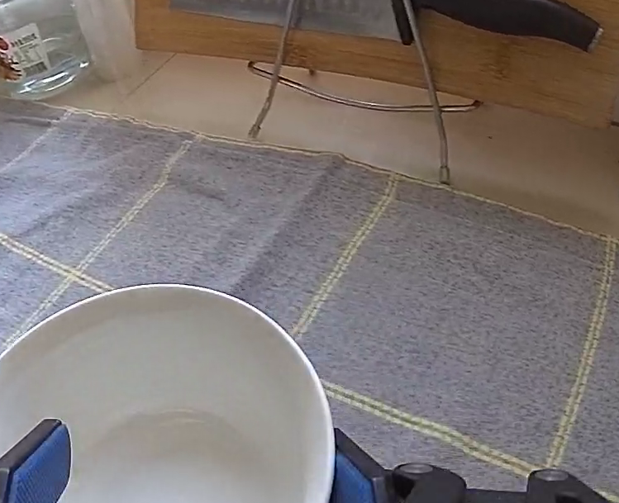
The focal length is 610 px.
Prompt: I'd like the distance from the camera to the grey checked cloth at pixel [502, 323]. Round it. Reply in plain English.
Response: In camera coordinates, the grey checked cloth at pixel [502, 323] has a depth of 32 centimeters.

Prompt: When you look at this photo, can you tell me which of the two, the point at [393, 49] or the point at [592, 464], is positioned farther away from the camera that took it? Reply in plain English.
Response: Between the point at [393, 49] and the point at [592, 464], the object deeper in the scene is the point at [393, 49].

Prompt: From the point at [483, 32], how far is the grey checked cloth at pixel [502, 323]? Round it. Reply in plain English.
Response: The vector from the point at [483, 32] to the grey checked cloth at pixel [502, 323] has a length of 17 centimeters.

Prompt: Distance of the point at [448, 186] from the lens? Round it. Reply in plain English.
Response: Measured from the camera, the point at [448, 186] is 40 centimeters away.

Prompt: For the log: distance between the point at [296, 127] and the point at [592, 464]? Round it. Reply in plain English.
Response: The point at [296, 127] and the point at [592, 464] are 31 centimeters apart.

